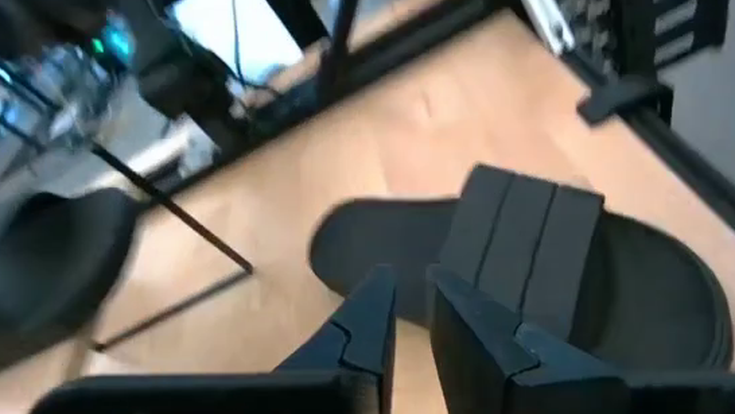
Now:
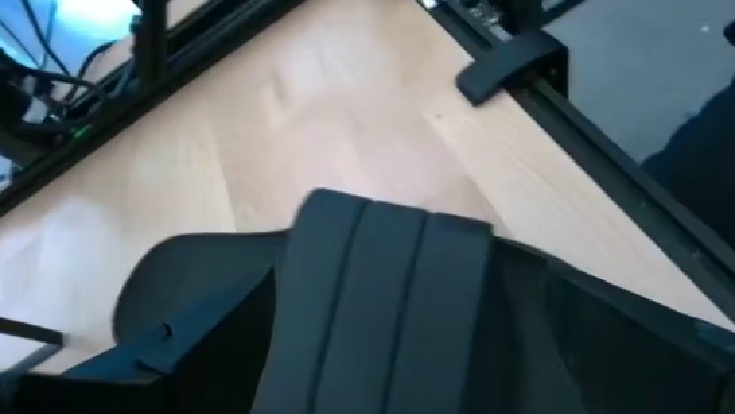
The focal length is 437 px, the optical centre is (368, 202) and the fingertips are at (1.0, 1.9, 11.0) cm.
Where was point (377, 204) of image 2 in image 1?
[521, 177]
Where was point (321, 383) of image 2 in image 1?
[476, 295]
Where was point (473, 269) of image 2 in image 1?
[587, 220]
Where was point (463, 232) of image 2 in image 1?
[582, 198]
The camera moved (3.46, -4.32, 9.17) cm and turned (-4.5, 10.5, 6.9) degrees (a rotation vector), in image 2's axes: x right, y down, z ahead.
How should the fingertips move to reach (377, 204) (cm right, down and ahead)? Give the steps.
Same point in image 1: (521, 177)
Lens distortion: small
With the camera's turn undone = (521, 177) rotated by (4.5, -10.5, -6.9) degrees = (431, 131)
Disparity in y = 131 - 204 = -73 px
Pixels from centre = 131 - 202 = -71 px
Depth = (focal length * move down - pixels from centre * move ahead) / disparity = (437 * (-4.32) - (-71) * 9.17) / (-73) = (-1887.84 - (-651.07)) / (-73) = -1236.77 / (-73) = 16.9 cm
Right of the camera = (x - centre x) * depth / focal length = (377 - 368) * 16.9 / 437 = 0.3 cm
Down from the camera = (y - centre y) * depth / focal length = (204 - 202) * 16.9 / 437 = 0.1 cm
Offset = (right, down, depth) - fingertips = (0.3, 0.1, 16.9) - (1.0, 1.9, 11.0) = (-0.7, -1.8, 5.9) cm
Is that point where the fingertips would close? no
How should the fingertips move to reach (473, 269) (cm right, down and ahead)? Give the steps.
Same point in image 1: (587, 220)
Lens distortion: small
With the camera's turn undone = (587, 220) rotated by (4.5, -10.5, -6.9) degrees = (493, 166)
Disparity in y = 166 - 269 = -103 px
Pixels from centre = 166 - 202 = -36 px
Depth = (focal length * move down - pixels from centre * move ahead) / disparity = (437 * (-4.32) - (-36) * 9.17) / (-103) = (-1887.84 - (-330.12)) / (-103) = -1557.72 / (-103) = 15.1 cm
Right of the camera = (x - centre x) * depth / focal length = (473 - 368) * 15.1 / 437 = 3.6 cm
Down from the camera = (y - centre y) * depth / focal length = (269 - 202) * 15.1 / 437 = 2.3 cm
Offset = (right, down, depth) - fingertips = (3.6, 2.3, 15.1) - (1.0, 1.9, 11.0) = (2.6, 0.4, 4.1) cm
Is that point where the fingertips would close? no
